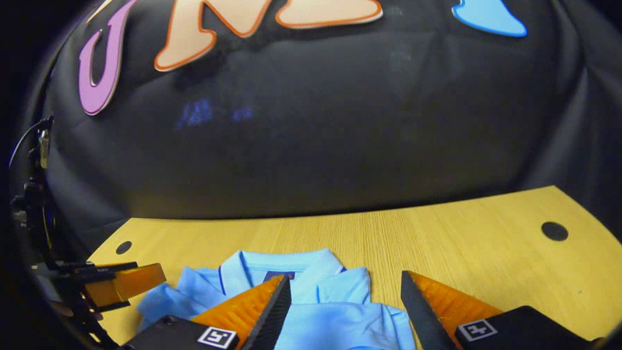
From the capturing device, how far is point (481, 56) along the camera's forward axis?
22.0 cm

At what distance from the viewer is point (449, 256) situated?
224 mm

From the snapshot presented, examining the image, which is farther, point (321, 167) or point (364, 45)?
point (321, 167)

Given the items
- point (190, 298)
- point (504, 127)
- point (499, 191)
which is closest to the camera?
point (190, 298)

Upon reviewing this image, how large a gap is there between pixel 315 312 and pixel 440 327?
0.514 feet

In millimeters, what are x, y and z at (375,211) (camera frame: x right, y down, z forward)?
(110, 71, 368)

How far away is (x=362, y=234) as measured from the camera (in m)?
0.311

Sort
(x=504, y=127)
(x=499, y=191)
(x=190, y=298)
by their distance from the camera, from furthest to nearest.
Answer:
1. (x=499, y=191)
2. (x=504, y=127)
3. (x=190, y=298)

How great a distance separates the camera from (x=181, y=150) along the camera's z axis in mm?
348

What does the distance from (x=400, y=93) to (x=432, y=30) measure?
13.0 cm

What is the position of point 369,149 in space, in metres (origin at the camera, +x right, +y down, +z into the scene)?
(0.086, -0.043, 0.318)

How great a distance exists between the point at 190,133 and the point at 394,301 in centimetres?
39.8

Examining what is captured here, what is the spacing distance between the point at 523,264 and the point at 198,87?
543 millimetres

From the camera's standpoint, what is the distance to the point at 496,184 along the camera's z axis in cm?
32.1

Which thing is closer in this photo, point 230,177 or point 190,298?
point 190,298

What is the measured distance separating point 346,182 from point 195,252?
0.297m

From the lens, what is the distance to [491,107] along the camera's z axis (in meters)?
0.256

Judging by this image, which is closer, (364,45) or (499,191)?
(364,45)

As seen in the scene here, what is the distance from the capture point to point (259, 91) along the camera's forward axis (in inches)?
11.55

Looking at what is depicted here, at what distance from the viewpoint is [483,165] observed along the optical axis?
0.999 ft

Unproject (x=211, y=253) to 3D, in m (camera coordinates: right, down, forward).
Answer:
(-0.169, 0.143, 0.323)

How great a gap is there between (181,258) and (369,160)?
37.0 centimetres

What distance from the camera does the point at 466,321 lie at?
0.057m
